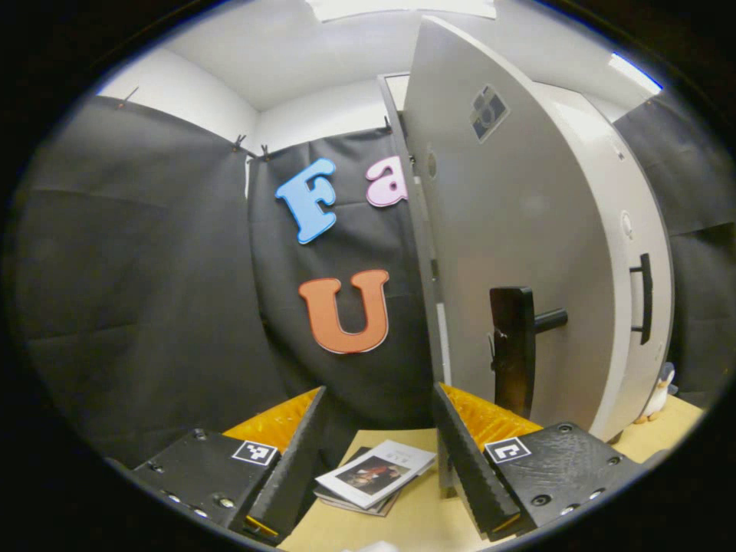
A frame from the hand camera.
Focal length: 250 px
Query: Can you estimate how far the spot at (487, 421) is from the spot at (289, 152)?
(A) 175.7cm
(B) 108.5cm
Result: B
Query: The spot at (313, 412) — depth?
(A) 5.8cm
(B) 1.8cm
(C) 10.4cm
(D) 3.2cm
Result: C
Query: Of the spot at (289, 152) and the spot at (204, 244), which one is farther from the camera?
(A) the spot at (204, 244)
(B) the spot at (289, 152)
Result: B
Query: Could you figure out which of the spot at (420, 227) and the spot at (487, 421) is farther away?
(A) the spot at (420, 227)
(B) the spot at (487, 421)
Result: A
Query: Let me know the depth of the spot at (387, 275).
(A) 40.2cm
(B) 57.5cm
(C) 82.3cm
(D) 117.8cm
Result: C
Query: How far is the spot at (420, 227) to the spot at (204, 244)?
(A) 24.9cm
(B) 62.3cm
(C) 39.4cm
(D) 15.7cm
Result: B
